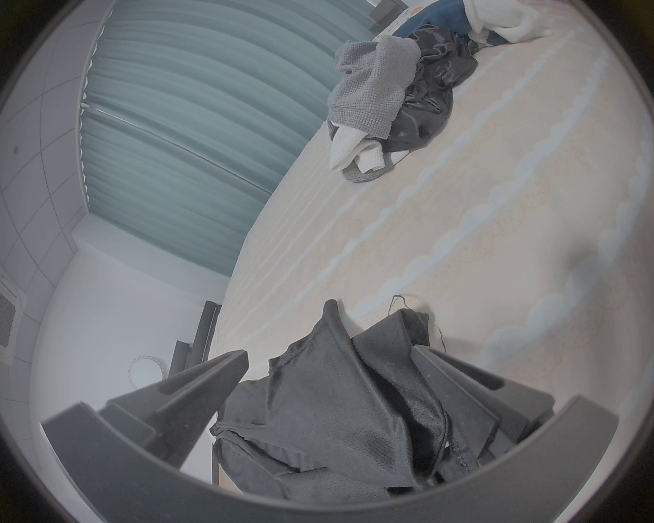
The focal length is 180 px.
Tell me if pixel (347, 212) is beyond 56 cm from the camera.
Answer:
Nope.
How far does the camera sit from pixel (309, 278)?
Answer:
26.8 cm.
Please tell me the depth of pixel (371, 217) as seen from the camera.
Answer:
20.5 cm.
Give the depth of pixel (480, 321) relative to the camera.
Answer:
8.2 cm.
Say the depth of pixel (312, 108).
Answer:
110.5 cm.
